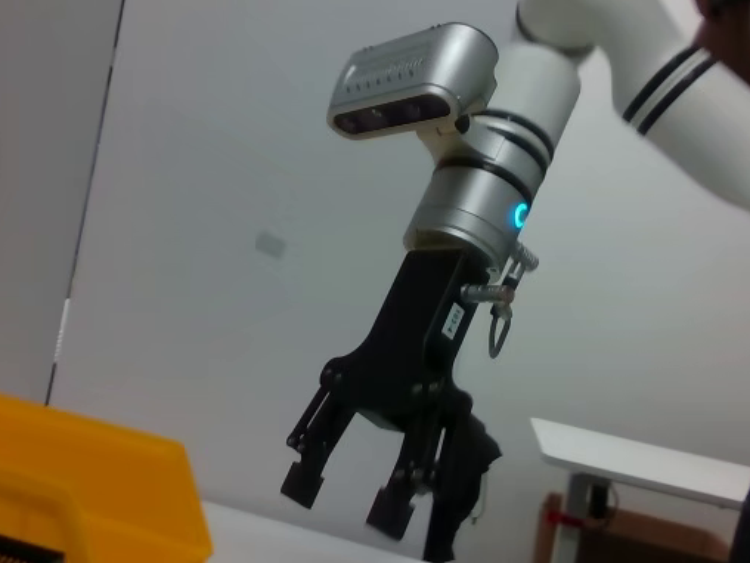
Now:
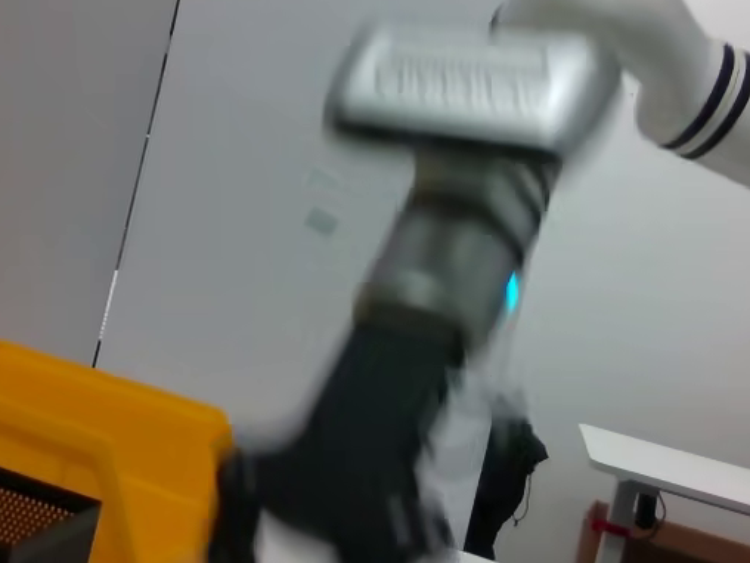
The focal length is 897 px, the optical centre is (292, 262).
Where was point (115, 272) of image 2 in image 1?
[67, 300]
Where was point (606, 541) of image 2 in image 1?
[561, 532]
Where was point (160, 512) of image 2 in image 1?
[123, 549]
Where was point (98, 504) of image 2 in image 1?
[61, 556]
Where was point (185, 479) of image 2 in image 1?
[147, 515]
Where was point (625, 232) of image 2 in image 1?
[566, 229]
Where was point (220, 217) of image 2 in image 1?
[170, 244]
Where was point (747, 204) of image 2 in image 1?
[681, 197]
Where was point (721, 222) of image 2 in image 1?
[657, 216]
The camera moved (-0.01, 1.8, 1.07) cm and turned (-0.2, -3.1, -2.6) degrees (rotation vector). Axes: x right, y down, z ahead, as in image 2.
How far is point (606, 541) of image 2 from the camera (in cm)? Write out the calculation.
Same point in image 1: (561, 532)
Lens distortion: small
Without the rotation = (561, 532) rotated by (0.2, 3.1, 2.6) degrees = (602, 547)
Disparity in y = 547 - 541 = 6 px, too small to triangulate
Depth ~ 197.2 cm
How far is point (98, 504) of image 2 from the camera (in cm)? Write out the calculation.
Same point in image 1: (61, 556)
Lens distortion: small
Without the rotation = (61, 556) rotated by (0.2, 3.1, 2.6) degrees = (100, 539)
Disparity in y = 539 - 504 = 35 px
Pixels from centre = 539 - 262 = 277 px
Depth = (focal length * move down - pixels from centre * move ahead) / disparity = (897 * 1.8 - 277 * 1.07) / 35 = (1614.6 - 296.39) / 35 = 1318.21 / 35 = 37.7 cm
